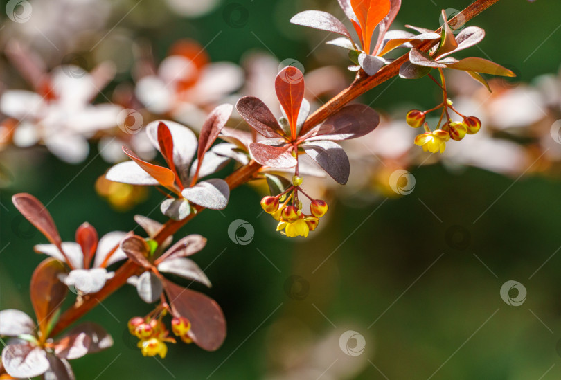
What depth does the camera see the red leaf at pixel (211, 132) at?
6.3 inches.
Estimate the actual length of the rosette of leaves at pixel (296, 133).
1.2 inches.
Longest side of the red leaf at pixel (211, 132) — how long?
0.8 inches.
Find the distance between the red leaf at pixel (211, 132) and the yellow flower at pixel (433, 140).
2.0 inches.
